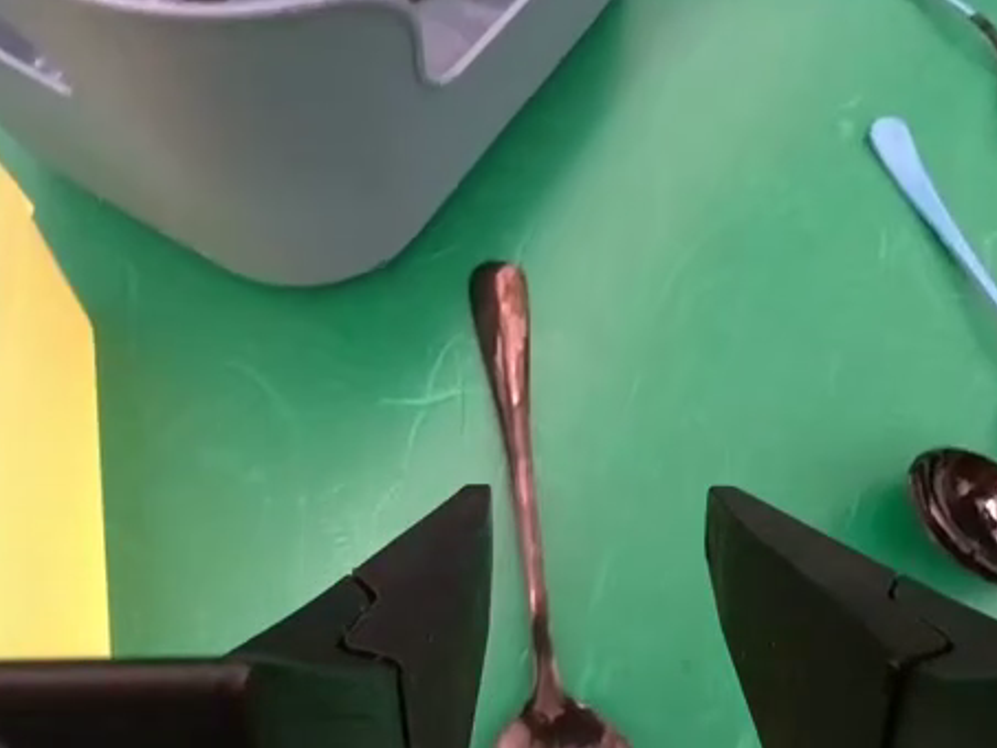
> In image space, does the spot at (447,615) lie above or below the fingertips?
Below.
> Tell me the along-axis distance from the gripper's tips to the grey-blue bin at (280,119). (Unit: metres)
0.05 metres.
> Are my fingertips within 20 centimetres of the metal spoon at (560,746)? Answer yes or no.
Yes.
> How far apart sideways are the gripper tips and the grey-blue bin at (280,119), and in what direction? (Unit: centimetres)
Left by 6 centimetres.
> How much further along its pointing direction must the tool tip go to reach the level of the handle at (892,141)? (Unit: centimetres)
21 centimetres.
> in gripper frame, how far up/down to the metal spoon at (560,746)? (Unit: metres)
Down by 0.09 metres.
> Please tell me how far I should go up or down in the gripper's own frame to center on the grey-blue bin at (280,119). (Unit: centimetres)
Up by 6 centimetres.
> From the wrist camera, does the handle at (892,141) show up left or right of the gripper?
Right.
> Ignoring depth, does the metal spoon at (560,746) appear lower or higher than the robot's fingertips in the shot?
Lower.
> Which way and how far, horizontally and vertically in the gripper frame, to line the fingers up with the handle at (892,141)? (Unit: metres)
Right by 0.13 metres, up by 0.05 metres.
